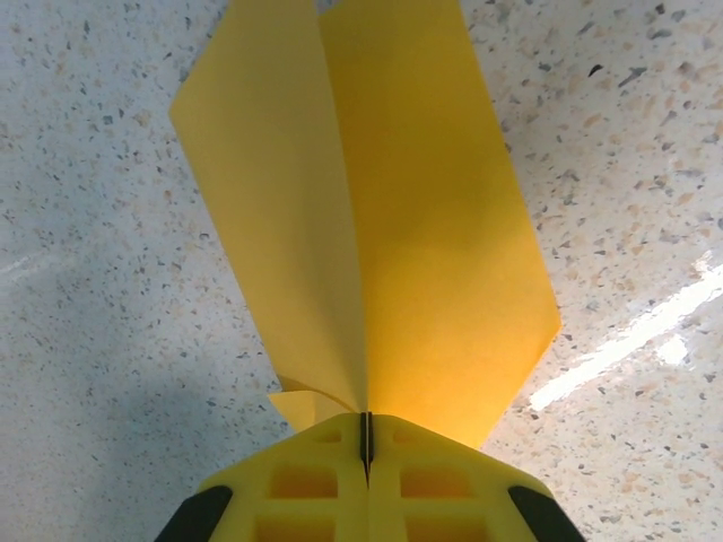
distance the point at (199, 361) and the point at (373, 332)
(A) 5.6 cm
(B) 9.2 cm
(B) 9.2 cm
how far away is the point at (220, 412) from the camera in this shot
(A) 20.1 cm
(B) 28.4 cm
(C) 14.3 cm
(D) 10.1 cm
(A) 20.1 cm
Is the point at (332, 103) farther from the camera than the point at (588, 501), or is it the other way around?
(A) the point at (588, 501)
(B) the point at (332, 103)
(A) the point at (588, 501)
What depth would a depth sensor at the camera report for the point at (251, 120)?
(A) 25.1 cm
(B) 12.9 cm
(B) 12.9 cm
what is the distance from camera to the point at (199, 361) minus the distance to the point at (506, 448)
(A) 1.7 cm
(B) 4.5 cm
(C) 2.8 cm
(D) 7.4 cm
(B) 4.5 cm
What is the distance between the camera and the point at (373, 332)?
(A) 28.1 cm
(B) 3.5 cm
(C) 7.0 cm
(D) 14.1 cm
(D) 14.1 cm
